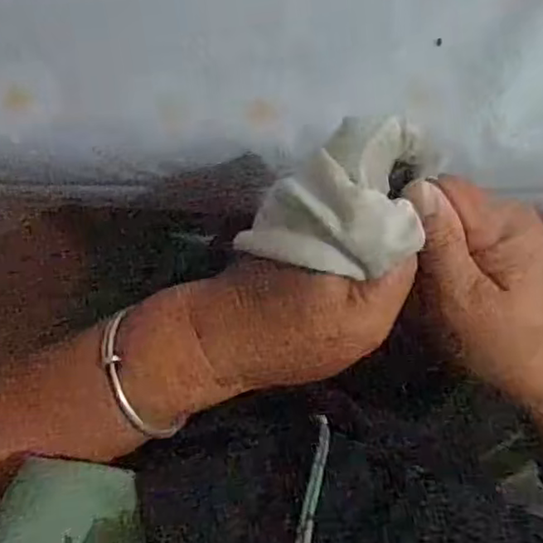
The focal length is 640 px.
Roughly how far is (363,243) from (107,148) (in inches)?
6.76

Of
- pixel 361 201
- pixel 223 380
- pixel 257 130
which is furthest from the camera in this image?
pixel 257 130

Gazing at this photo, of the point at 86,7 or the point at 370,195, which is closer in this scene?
the point at 370,195

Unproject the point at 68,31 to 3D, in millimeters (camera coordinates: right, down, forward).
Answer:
(-116, -138, 347)

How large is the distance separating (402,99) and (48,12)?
0.205 meters

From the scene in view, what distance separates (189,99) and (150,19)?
0.055 m

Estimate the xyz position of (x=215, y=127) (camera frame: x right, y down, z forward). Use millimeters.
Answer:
(-32, -81, 346)

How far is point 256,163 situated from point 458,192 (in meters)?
0.115

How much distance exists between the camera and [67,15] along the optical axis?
0.349 m

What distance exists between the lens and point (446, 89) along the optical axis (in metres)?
0.345

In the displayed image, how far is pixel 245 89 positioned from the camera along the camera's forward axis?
350 mm

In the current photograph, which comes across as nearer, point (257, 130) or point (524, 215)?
point (524, 215)

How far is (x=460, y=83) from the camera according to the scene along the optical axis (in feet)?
1.137

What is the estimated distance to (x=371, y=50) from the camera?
1.151 feet

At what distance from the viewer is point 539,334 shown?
264 mm

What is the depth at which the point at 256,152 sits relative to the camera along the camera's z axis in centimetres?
34.1

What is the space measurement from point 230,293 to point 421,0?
211 mm

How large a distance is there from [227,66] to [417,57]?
0.344 ft

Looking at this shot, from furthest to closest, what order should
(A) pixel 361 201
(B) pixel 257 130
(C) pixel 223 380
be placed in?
1. (B) pixel 257 130
2. (C) pixel 223 380
3. (A) pixel 361 201

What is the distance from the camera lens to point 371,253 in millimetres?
231

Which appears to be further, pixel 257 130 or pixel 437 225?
pixel 257 130

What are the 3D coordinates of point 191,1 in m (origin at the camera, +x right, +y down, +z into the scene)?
(-0.047, -0.158, 0.359)

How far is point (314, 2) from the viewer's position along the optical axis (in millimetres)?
356
